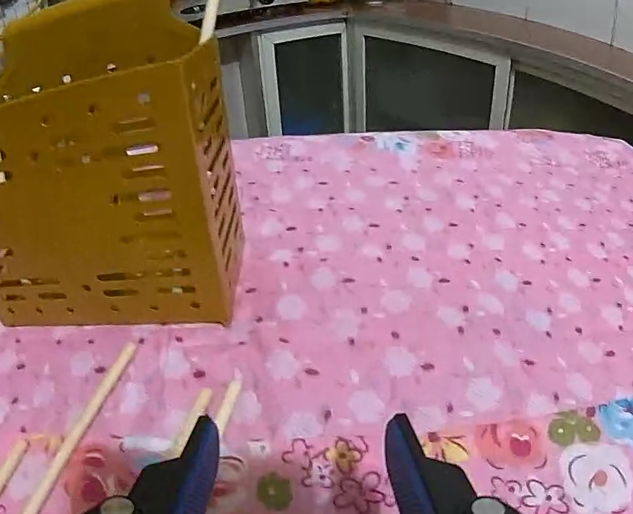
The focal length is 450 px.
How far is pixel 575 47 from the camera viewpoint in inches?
35.19

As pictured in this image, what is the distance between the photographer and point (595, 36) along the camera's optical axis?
3.659 feet

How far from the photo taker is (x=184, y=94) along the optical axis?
15.5 centimetres

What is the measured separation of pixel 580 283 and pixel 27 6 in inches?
63.59

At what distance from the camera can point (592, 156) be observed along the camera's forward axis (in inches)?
14.93

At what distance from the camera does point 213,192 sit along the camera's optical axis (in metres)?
0.202

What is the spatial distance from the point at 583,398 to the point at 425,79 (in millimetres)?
1127

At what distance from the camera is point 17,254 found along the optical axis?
192 millimetres

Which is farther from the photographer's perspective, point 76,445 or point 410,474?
point 76,445

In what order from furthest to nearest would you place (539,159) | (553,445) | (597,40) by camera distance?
(597,40) → (539,159) → (553,445)

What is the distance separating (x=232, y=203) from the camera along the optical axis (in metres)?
0.240

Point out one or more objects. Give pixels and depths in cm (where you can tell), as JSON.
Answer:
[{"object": "kitchen counter", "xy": [442, 14]}, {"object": "pink floral tablecloth", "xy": [442, 282], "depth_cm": 23.9}, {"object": "mustard-yellow slotted utensil holder", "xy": [88, 194], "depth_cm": 17.6}]

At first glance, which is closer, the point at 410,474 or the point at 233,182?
the point at 410,474

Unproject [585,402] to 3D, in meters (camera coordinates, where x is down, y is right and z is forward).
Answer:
(0.063, 0.126, 0.171)

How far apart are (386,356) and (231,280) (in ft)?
0.293

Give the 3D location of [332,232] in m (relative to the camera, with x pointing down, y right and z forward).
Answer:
(-0.015, 0.010, 0.277)

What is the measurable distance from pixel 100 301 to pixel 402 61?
3.835 ft

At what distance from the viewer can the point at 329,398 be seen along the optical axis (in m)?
0.182
